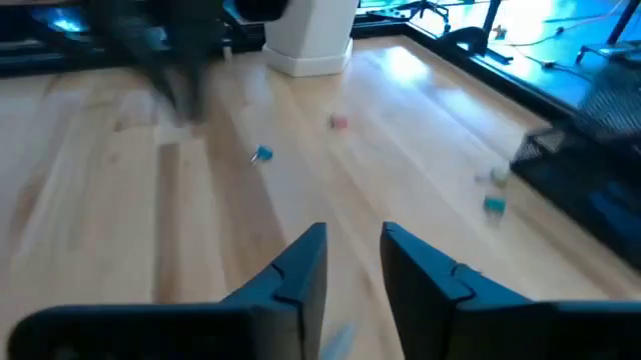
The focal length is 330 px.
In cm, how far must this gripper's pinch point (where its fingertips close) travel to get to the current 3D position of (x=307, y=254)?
3.3

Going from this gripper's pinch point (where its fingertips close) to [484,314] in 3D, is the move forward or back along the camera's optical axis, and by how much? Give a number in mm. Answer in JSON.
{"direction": "back", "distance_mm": 57}

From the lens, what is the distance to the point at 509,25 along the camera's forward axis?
3.36 metres

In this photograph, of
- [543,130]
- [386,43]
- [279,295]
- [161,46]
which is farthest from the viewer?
[386,43]

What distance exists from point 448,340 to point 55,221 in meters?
0.29

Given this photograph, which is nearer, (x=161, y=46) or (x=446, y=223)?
(x=161, y=46)

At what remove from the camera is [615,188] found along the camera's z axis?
255 millimetres

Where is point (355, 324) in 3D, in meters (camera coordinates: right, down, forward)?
(0.016, 0.083, 0.188)

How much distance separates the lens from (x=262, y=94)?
0.40 meters

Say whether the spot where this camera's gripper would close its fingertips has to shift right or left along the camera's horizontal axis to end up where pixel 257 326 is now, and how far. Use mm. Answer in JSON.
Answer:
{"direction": "left", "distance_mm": 18}

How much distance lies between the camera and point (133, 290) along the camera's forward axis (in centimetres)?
20.1

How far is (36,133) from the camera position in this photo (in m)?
0.33

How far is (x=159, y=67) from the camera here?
0.19 meters

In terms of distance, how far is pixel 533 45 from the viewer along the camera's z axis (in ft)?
9.94

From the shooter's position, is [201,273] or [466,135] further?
[466,135]

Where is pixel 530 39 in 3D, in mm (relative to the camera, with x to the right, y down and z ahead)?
(1947, -1357, 3104)

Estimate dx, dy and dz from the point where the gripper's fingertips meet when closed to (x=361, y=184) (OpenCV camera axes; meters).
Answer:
(0.019, -0.015, 0.171)

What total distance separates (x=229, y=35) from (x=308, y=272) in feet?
1.65

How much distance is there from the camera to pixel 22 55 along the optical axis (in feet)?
1.40

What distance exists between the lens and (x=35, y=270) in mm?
211

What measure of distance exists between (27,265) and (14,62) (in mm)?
354

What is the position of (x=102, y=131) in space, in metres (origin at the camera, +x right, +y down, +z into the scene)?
(-0.231, -0.051, 0.333)

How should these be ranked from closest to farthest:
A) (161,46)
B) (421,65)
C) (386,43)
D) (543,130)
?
(161,46), (543,130), (421,65), (386,43)

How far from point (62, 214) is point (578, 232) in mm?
391

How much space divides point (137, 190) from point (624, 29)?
13.717ft

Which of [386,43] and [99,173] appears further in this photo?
[386,43]

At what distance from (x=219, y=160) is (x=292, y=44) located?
0.20 meters
